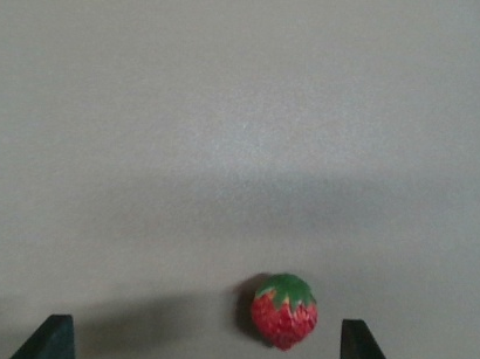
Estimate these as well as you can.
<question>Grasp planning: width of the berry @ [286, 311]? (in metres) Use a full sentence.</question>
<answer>The berry @ [286, 311] has a width of 0.031 m.</answer>
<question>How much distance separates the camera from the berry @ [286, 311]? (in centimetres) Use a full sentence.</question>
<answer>Measured from the camera, the berry @ [286, 311] is 20.6 cm away.</answer>
